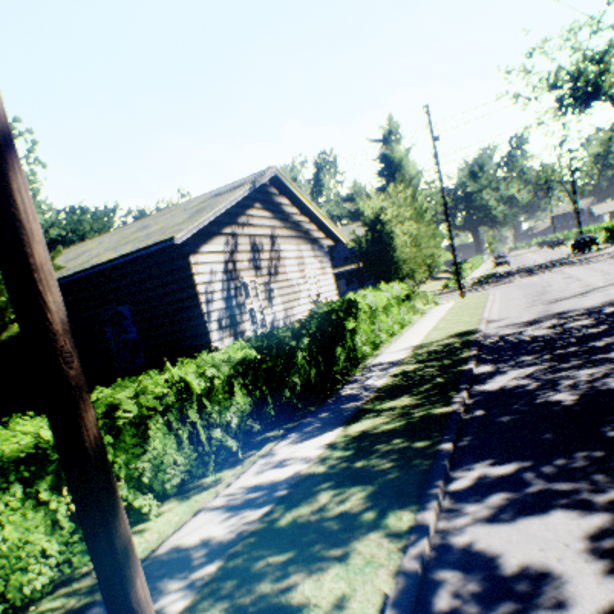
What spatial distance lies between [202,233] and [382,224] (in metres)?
15.0

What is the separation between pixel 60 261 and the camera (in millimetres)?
15370

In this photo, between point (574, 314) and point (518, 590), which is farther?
point (574, 314)

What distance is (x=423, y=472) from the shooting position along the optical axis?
6447mm

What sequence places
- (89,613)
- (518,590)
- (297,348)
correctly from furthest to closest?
(297,348) → (89,613) → (518,590)

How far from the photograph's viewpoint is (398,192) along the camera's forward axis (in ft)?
87.3

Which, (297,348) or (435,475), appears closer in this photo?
(435,475)

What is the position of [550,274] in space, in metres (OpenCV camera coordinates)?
(16.51, -1.89, 36.69)

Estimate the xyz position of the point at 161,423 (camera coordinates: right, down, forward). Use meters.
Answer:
(-2.31, 1.84, 7.33)

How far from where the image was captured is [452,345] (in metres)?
16.0

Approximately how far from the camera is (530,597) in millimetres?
3832

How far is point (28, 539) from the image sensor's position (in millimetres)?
4839

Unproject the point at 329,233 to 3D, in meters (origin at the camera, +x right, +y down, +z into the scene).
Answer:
(0.80, -2.85, 20.77)

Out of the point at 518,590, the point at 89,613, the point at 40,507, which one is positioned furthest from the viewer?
the point at 40,507

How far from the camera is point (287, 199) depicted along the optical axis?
17.7 metres

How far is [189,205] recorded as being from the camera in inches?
593

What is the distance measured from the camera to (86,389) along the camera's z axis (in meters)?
1.92

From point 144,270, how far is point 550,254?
70514 mm

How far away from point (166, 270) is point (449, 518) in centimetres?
862

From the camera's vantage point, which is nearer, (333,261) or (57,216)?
(57,216)

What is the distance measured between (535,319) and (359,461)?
43.1 ft

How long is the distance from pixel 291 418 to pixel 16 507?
283 inches

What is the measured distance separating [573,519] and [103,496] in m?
4.74
